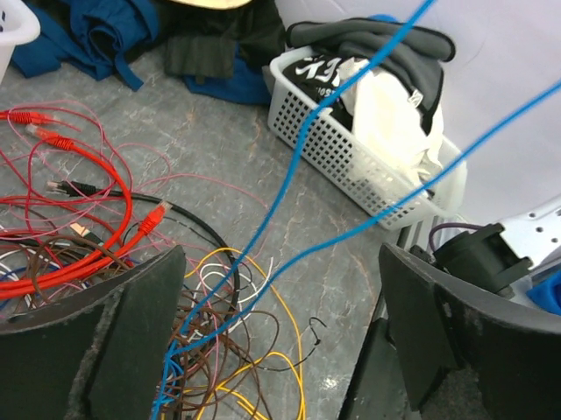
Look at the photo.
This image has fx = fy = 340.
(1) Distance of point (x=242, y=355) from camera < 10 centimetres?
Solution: no
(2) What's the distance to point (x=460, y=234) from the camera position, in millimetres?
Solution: 409
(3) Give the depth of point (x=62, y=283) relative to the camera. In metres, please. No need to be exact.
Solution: 0.28
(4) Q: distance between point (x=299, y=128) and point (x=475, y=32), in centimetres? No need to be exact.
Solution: 33
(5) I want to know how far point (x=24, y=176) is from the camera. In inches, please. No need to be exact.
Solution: 13
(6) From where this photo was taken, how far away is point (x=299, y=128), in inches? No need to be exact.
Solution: 21
